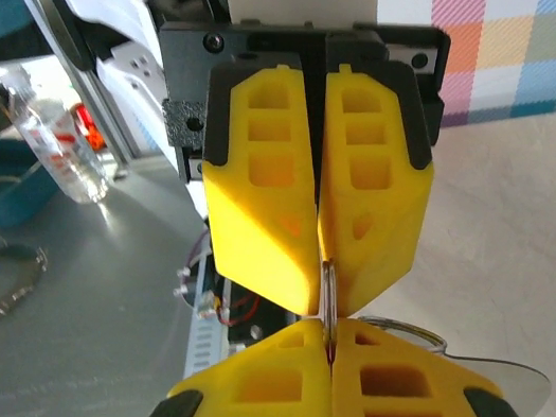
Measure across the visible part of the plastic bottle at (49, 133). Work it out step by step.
True span ≈ 7.2 cm
Endpoints: (31, 147), (72, 118)
Span in pixels = sqrt((72 - 31)^2 + (147 - 118)^2) = 50 px
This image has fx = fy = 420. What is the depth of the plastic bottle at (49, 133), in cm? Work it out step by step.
Depth = focal length * true span / span in pixels = 420 * 7.2 / 50 = 60.5 cm
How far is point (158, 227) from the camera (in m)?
0.637
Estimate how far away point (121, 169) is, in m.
0.752
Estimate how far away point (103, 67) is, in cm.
42.2
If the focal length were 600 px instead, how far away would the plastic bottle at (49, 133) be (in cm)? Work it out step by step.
Depth = focal length * true span / span in pixels = 600 * 7.2 / 50 = 86.4 cm
